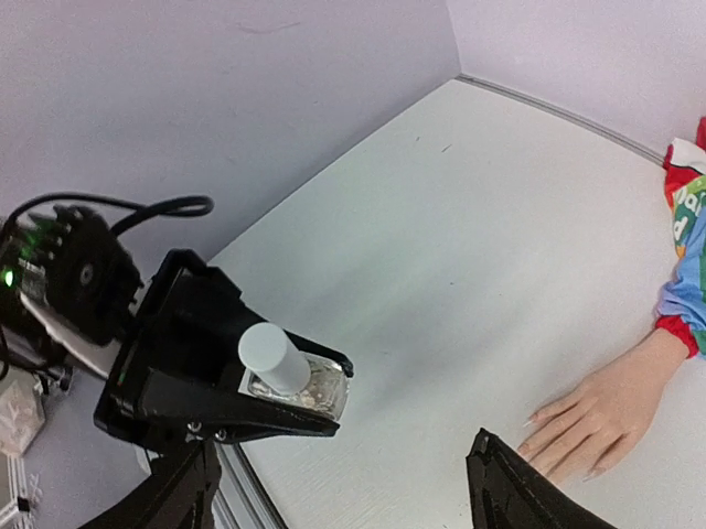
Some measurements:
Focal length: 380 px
| the white cap near <274, 358> camera range (centimeters) | 12.2 |
| distance between the spot at pixel <38, 422> and the white cap near <274, 358> (centimeters) | 77.3 |
| the spot at pixel <516, 481> distance from viewpoint (centimeters) | 6.6 |
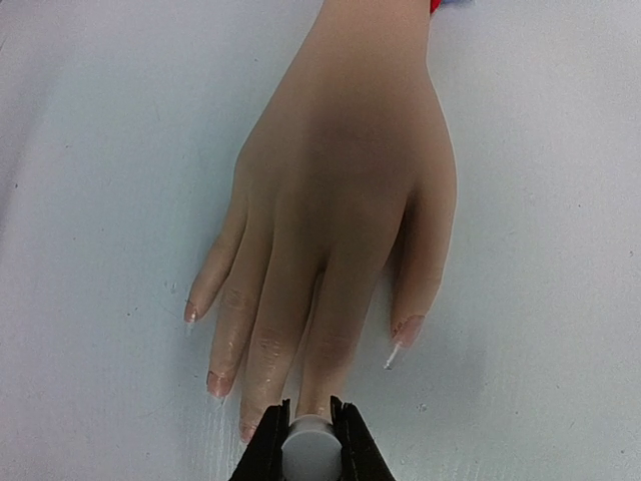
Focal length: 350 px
| the round grey-white brush cap near <307, 453> camera range (centimeters) | 7.0 |
| distance between the spot at pixel <504, 326> and the round grey-white brush cap near <307, 453> (centimeters) | 9.8 |
| the spot at pixel <318, 258> distance from viewpoint (centimeters) | 11.6 |
